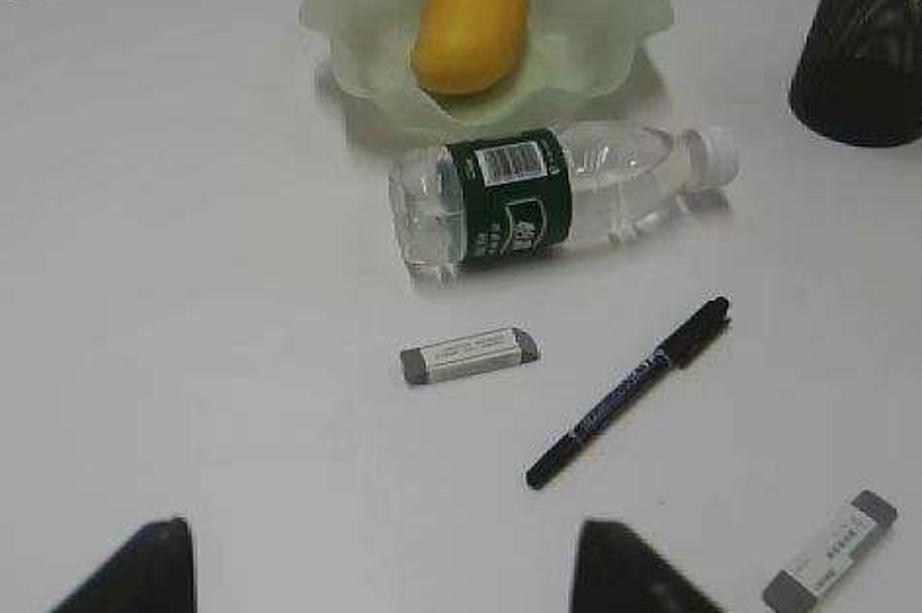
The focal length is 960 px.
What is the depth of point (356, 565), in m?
0.387
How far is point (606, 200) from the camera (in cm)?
48.1
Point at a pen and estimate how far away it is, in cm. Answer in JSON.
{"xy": [676, 352], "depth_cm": 44.1}
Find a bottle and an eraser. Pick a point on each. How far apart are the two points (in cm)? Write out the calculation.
Bottle: at (585, 182), depth ≈ 47.1 cm
Eraser: at (499, 348), depth ≈ 44.9 cm
Offset in the image plane ≈ 9.3 cm
Depth offset = 47.1 - 44.9 = 2.2 cm
Straight-line distance = √(offset in the image plane² + depth offset²) = √(9.3² + 2.2²) = 9.6 cm
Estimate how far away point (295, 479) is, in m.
0.415
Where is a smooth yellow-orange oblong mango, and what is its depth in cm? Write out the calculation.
Location: (471, 26)
Edges: (420, 14), (524, 34)
Size in the image = √((524 - 420)² + (34 - 14)²) = 106 px
True size ≈ 6.4 cm
Depth = focal length · true size / size in the image = 960 · 6.4 / 106 = 58.0 cm
